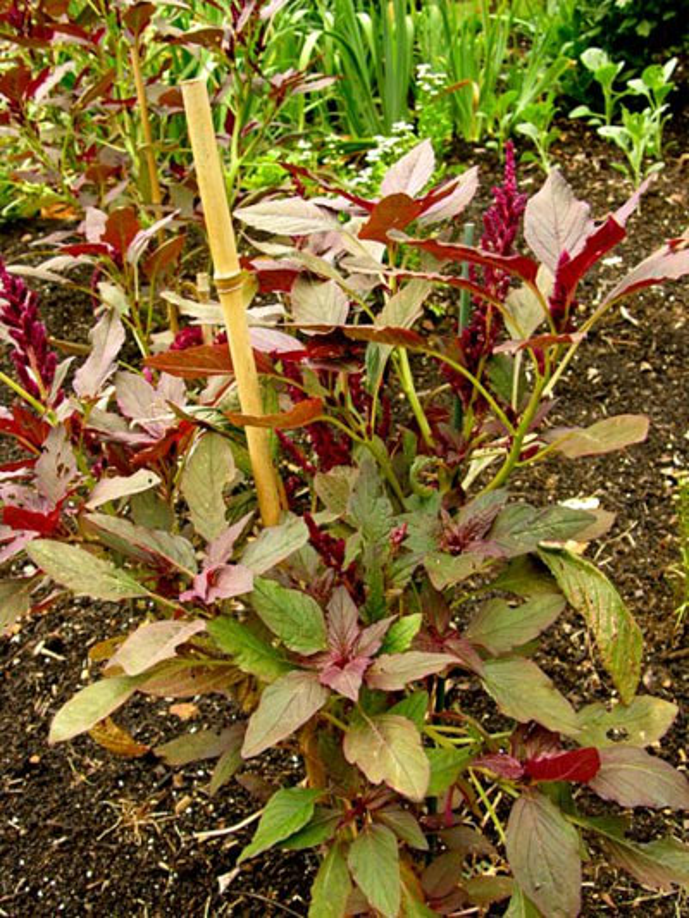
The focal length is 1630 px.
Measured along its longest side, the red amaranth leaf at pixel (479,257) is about 0.11 metres.
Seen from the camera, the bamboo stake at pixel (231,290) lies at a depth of 1.37 metres.
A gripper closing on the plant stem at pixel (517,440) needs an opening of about 0.01 metres.
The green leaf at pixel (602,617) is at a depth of 1.41 metres.
